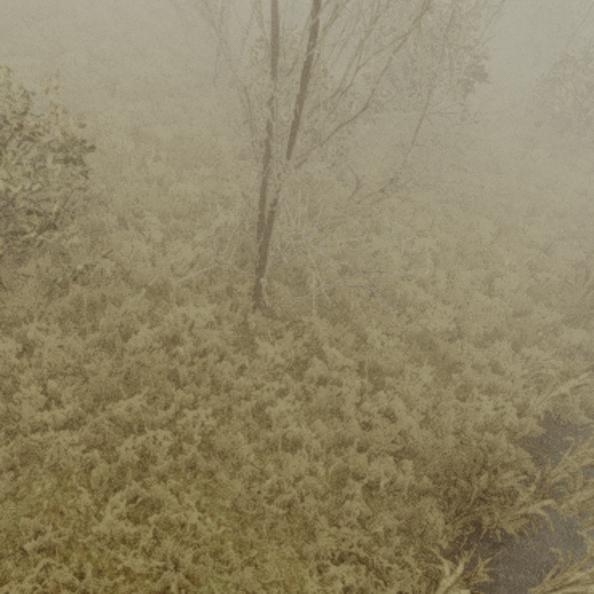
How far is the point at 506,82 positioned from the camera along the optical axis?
1880 cm

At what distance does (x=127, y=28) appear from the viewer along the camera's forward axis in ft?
51.4

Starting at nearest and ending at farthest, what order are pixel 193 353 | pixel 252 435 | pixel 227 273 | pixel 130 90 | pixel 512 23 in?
pixel 252 435
pixel 193 353
pixel 227 273
pixel 130 90
pixel 512 23

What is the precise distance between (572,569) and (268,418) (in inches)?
167

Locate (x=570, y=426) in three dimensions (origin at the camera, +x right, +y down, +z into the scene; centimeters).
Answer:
(465, 224, 909)

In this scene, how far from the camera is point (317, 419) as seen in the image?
7787 mm

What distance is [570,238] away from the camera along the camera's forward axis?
12941 mm

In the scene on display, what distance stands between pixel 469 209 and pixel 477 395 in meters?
5.81

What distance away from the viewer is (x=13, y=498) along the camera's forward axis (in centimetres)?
605

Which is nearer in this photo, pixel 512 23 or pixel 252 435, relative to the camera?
pixel 252 435

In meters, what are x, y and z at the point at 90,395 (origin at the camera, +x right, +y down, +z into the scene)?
(-3.02, 1.45, 7.25)

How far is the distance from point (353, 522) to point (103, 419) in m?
3.63

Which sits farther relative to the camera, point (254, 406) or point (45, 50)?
point (45, 50)

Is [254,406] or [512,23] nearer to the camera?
[254,406]

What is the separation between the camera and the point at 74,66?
41.2 feet

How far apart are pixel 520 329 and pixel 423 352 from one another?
6.58 feet

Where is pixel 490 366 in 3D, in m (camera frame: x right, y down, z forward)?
(3.29, 1.22, 9.06)

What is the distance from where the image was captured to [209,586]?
234 inches

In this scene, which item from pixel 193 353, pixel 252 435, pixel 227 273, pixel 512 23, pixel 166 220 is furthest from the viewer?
pixel 512 23

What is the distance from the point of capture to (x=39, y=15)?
47.8 ft

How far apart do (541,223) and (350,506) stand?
9.07 metres

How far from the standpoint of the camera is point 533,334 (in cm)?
968

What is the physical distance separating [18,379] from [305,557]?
4614 mm
